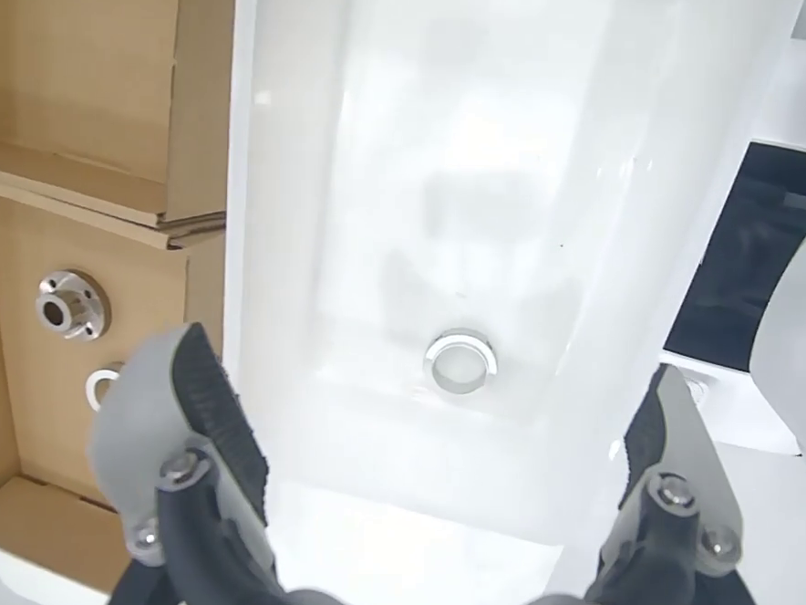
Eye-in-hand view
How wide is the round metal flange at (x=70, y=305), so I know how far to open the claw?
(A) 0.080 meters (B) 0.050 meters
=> B
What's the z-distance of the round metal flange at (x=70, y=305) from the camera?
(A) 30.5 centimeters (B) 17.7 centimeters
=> A
